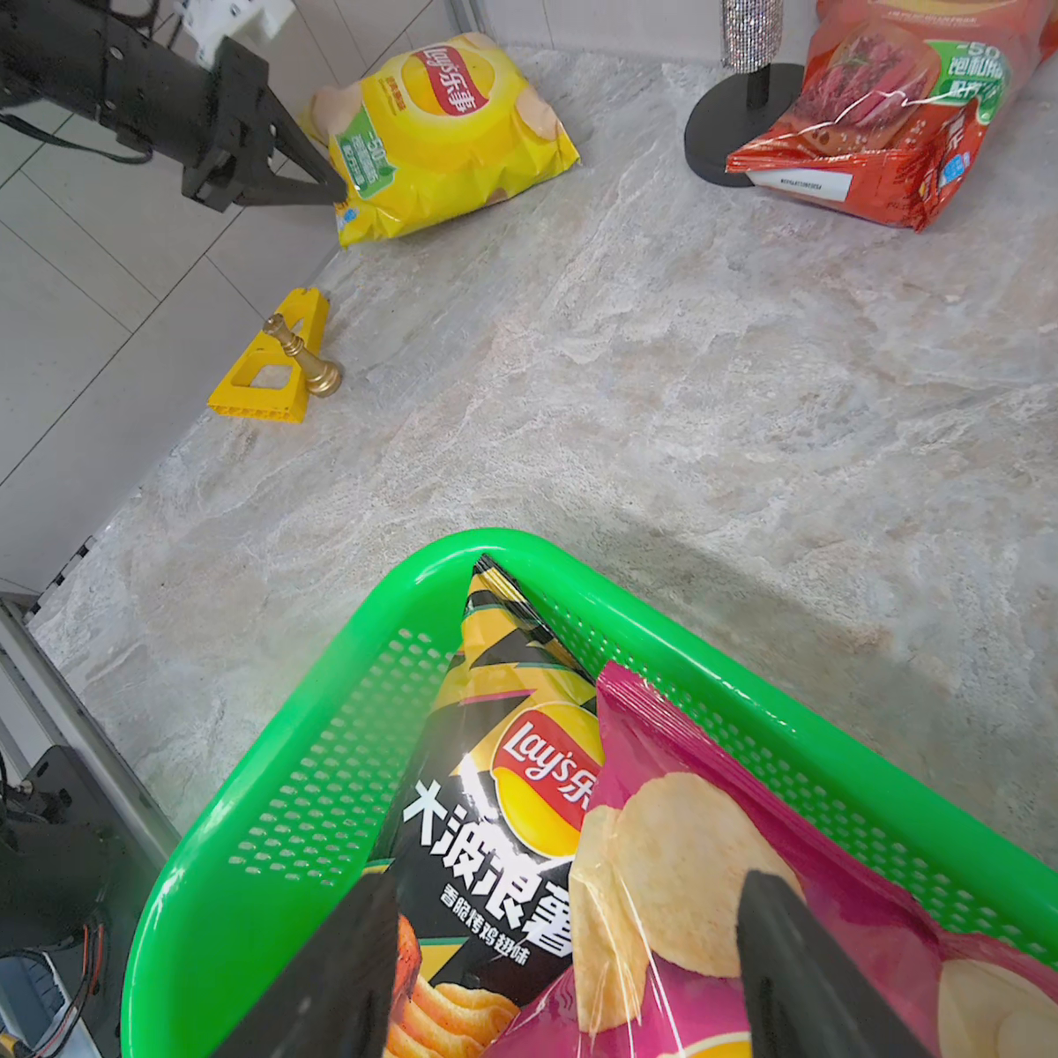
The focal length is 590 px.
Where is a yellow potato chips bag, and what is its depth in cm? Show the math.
Pixel: (443, 134)
Endpoints: (409, 53), (464, 212)
Size in the image = √((464 − 409)² + (212 − 53)²) = 168 px
Real size ≈ 14.5 cm
Depth = focal length × real size ÷ size in the image = 590 × 14.5 ÷ 168 = 50.9 cm
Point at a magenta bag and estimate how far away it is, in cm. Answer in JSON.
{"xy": [672, 846], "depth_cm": 17.4}
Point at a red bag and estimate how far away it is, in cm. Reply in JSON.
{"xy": [919, 68], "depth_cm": 33.5}
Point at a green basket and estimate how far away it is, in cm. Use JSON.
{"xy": [271, 853], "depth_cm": 29.0}
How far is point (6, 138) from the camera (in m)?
0.438
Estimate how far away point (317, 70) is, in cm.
56.5
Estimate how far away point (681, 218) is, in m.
0.476
